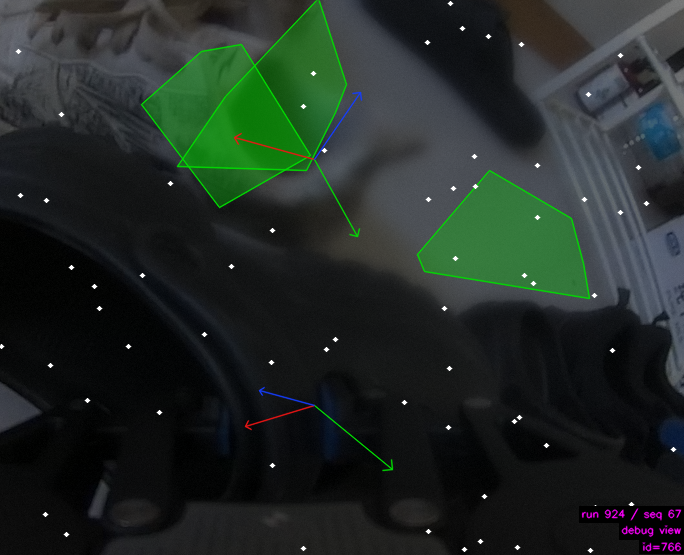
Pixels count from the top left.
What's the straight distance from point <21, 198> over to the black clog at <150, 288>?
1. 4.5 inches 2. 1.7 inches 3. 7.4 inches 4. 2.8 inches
2
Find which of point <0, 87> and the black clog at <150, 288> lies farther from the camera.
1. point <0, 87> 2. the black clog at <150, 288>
1
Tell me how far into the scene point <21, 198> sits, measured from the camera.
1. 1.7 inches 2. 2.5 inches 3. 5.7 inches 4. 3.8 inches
4
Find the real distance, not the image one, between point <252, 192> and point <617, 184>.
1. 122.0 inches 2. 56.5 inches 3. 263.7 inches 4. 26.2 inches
4
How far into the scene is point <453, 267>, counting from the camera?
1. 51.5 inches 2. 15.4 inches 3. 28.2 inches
2
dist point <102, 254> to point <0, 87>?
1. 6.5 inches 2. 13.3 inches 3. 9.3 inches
1
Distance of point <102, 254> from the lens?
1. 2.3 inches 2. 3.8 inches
2
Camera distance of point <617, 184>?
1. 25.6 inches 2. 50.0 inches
1
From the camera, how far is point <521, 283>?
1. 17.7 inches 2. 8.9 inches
1
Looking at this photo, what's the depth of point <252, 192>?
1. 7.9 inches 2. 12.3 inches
1
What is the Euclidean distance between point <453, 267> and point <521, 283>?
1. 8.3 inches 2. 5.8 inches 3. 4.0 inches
3
